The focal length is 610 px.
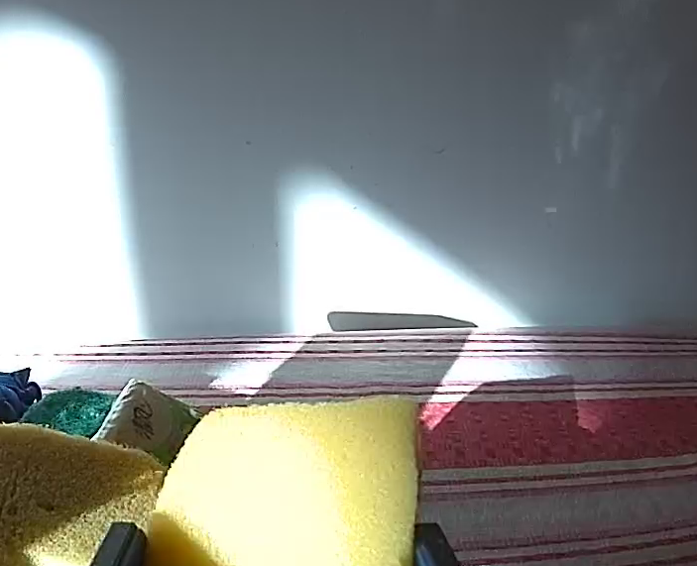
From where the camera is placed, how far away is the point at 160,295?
0.365 m

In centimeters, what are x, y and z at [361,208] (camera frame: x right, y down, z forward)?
(0.8, -4.4, 36.0)

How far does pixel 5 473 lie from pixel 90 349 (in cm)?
23.5

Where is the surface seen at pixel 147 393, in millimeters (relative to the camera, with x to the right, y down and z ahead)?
(-74, 40, 213)

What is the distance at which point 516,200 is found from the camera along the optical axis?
0.368m

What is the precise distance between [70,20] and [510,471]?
0.325 meters

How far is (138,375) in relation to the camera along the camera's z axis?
1.061 feet

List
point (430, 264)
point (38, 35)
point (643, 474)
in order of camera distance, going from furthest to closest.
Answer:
point (430, 264), point (38, 35), point (643, 474)

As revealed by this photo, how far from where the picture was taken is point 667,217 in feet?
1.254

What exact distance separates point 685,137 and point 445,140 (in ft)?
0.566

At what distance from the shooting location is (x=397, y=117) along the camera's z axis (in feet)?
1.121

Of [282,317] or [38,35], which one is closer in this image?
[38,35]

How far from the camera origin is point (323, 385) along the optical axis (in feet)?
1.047

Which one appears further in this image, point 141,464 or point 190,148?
point 190,148

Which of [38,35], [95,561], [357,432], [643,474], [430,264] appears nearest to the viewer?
[95,561]

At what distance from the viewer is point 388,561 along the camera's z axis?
10.2cm

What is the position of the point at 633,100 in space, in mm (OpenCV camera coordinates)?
(182, -121, 350)

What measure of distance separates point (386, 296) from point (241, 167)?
0.390ft

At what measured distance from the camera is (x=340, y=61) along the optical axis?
326 mm

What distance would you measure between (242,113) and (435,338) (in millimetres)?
176

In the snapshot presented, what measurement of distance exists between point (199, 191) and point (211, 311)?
0.076 meters

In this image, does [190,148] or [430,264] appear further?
[430,264]

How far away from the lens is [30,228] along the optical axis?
0.337m
